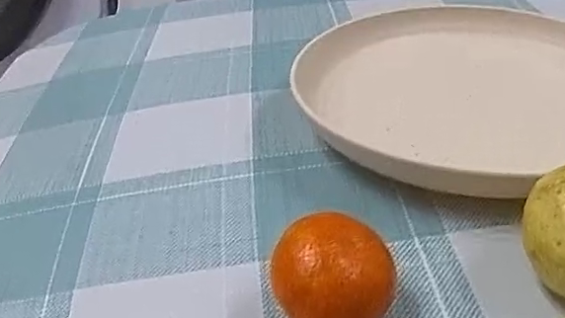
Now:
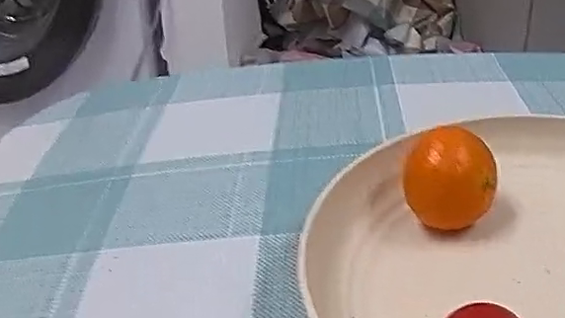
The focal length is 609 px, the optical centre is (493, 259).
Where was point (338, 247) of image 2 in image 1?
[315, 85]
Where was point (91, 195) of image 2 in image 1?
[109, 83]
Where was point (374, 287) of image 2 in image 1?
[342, 111]
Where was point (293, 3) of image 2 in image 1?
out of view
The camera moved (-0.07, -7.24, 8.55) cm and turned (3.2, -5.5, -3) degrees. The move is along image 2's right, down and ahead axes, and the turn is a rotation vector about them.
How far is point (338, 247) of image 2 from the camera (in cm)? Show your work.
In image 1: (315, 85)
Lens distortion: too large to triangulate
Depth ≈ 22.2 cm
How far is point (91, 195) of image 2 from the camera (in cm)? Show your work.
In image 1: (109, 83)
Lens distortion: too large to triangulate
Depth ≈ 26.1 cm
